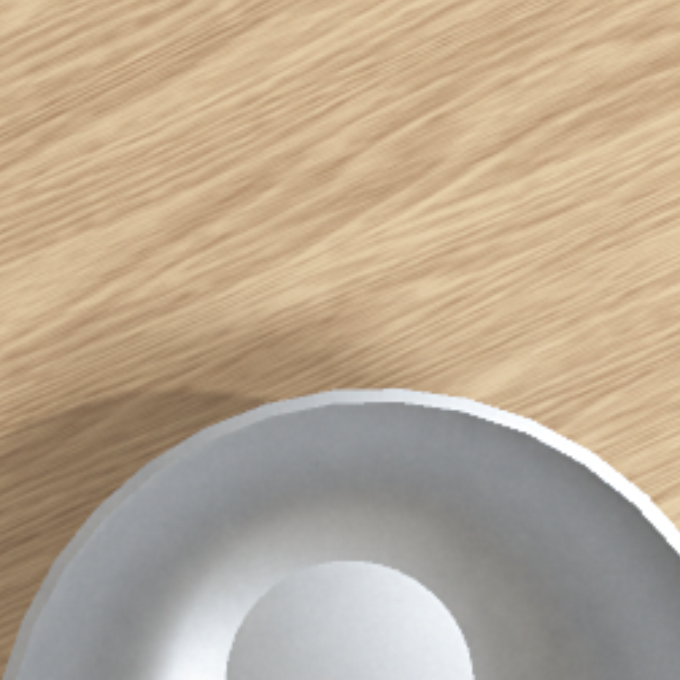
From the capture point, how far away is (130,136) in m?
0.29

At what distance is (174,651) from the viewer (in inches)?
11.12

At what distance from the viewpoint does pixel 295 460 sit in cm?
27.1

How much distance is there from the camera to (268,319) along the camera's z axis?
292 millimetres

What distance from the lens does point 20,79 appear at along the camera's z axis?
0.28 metres

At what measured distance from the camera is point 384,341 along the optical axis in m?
0.29
